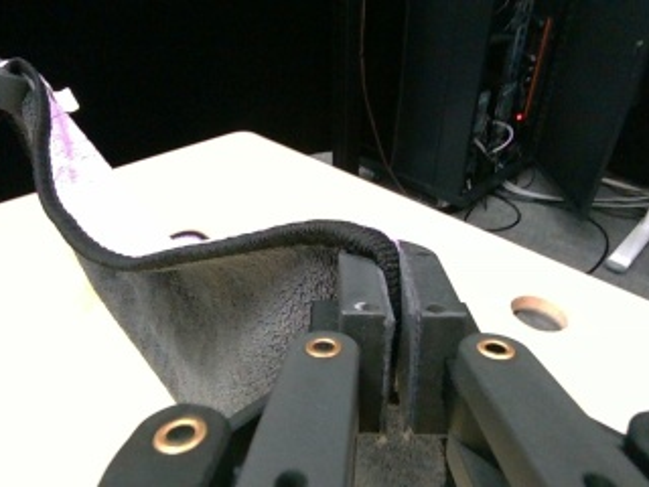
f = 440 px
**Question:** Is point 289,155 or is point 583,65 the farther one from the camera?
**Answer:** point 583,65

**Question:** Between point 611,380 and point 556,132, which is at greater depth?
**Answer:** point 556,132

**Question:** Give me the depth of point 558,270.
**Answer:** roughly 0.43 m

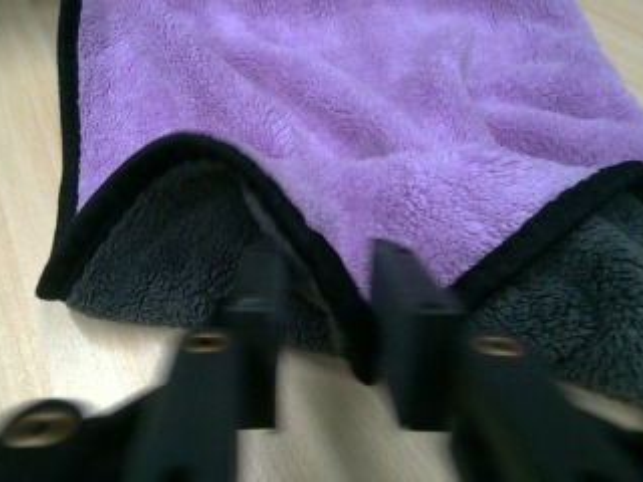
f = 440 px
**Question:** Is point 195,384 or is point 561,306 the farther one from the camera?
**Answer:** point 561,306

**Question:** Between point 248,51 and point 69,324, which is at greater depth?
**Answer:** point 248,51

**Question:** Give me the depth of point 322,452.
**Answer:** roughly 0.12 m

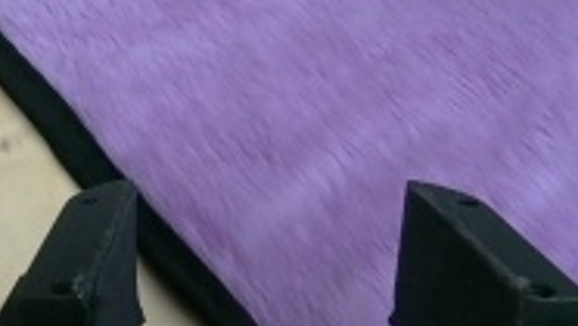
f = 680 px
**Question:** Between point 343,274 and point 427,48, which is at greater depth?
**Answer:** point 427,48

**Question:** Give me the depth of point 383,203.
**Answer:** roughly 0.17 m

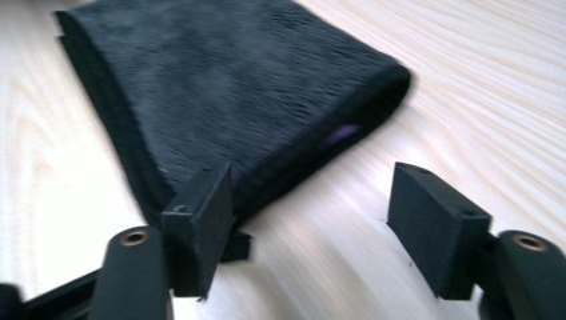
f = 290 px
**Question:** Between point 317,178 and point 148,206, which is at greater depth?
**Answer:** point 317,178

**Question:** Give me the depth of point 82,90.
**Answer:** roughly 0.19 m

